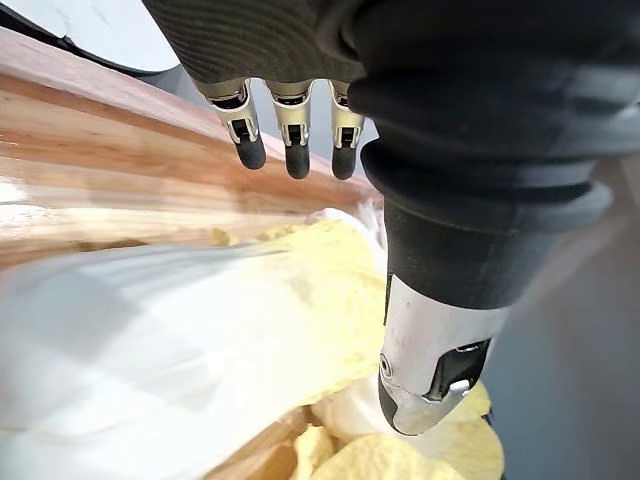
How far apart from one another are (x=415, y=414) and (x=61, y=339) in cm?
13.4

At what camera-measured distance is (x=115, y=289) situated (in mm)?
126

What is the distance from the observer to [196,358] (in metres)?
0.133

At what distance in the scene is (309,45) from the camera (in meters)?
0.072

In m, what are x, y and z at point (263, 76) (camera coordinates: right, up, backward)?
(-0.019, 0.050, -0.087)

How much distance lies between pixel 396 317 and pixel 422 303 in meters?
0.013

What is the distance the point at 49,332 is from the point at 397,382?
12.9cm

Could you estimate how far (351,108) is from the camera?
64 mm

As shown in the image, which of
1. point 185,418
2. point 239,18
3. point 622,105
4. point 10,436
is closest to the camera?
point 622,105

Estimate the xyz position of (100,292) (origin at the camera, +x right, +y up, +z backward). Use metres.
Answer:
(-0.093, -0.017, -0.123)

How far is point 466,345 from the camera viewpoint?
0.286ft

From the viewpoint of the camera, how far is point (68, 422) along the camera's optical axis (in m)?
0.103

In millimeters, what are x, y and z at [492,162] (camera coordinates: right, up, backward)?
(29, 15, -53)

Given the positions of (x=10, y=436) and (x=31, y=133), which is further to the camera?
(x=31, y=133)

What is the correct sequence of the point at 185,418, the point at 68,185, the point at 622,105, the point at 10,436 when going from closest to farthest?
the point at 622,105, the point at 10,436, the point at 185,418, the point at 68,185

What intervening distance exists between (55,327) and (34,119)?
0.092m

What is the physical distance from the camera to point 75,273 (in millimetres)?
123

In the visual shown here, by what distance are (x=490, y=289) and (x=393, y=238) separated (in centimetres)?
2.6

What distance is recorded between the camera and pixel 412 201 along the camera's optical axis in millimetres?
63

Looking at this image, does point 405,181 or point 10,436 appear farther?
point 10,436

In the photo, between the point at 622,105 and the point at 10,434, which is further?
the point at 10,434

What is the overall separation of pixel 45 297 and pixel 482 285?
15.1 centimetres

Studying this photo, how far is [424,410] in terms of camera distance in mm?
108
